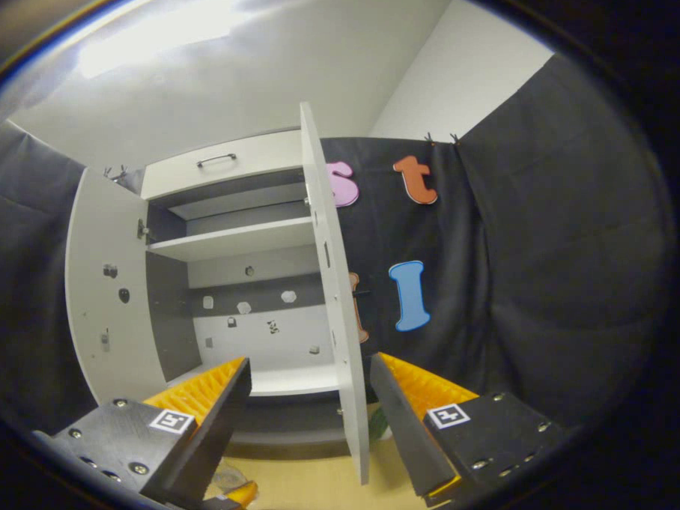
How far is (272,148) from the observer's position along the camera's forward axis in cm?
58.9

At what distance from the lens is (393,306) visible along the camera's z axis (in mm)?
934

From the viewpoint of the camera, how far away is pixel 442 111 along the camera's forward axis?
1323mm

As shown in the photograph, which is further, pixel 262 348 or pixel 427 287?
pixel 427 287

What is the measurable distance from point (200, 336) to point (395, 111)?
2598 mm

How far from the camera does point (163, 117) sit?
4.905ft

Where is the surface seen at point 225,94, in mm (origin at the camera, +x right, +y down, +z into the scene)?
(-987, -1718, 1565)

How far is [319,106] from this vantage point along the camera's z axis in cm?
212.5

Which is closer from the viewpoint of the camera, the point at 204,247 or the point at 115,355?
the point at 115,355

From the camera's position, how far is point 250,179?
588mm

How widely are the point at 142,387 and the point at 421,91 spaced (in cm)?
252.5

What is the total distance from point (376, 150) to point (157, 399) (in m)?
1.224

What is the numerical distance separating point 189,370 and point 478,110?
6.505ft

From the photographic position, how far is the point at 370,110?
231.5cm

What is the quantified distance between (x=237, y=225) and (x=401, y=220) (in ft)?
2.187

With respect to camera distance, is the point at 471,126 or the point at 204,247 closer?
the point at 204,247

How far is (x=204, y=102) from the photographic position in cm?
156.6

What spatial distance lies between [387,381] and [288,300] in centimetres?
73.5

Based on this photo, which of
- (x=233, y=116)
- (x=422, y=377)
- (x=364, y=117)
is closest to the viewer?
(x=422, y=377)

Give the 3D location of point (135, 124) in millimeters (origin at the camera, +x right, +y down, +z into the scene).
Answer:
(-1962, -1535, 1376)

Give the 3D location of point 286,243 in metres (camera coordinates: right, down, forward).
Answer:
(-0.173, -0.045, 0.764)

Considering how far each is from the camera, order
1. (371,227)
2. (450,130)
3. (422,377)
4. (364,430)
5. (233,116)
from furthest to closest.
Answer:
1. (233,116)
2. (450,130)
3. (371,227)
4. (364,430)
5. (422,377)

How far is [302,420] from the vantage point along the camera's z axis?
1.902ft
